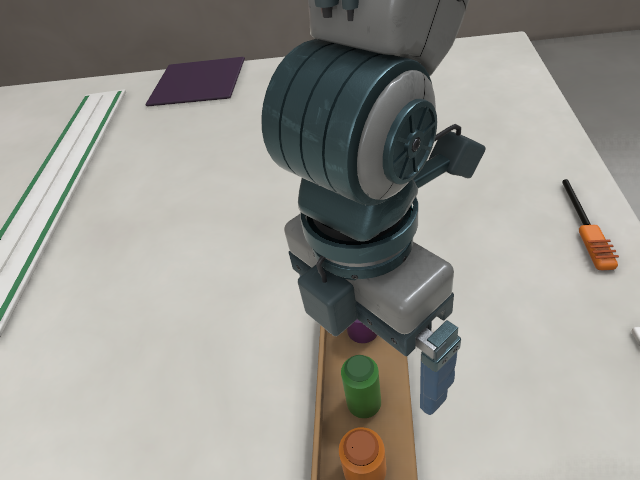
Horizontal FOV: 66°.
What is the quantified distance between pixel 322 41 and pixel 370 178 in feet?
0.248

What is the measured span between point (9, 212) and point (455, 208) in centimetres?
101.2

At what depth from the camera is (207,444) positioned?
0.684 m

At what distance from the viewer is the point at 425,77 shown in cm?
22.6

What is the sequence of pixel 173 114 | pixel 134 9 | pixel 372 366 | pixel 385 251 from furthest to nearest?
pixel 134 9
pixel 173 114
pixel 372 366
pixel 385 251

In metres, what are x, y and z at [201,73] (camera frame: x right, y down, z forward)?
(-0.370, -0.521, 1.528)

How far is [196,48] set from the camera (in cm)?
324.1

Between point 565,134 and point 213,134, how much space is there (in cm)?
84.5

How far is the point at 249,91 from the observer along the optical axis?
1422 mm

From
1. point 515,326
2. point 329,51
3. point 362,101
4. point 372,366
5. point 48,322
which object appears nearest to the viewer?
point 362,101

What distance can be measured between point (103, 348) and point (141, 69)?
300.5cm

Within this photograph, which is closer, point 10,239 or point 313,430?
point 313,430

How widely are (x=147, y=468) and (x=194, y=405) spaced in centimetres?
10.2

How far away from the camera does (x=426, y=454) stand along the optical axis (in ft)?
2.088

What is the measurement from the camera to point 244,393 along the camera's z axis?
0.733 metres

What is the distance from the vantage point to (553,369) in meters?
0.696

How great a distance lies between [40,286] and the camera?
37.60 inches

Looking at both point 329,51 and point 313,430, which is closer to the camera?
point 329,51

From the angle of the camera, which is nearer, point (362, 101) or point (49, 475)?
point (362, 101)

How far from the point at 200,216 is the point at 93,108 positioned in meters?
0.673

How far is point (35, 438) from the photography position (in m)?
0.725

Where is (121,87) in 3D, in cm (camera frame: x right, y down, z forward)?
(-63.2, -48.5, 155.6)

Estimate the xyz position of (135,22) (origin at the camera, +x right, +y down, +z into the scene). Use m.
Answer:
(-1.185, -1.397, 3.140)
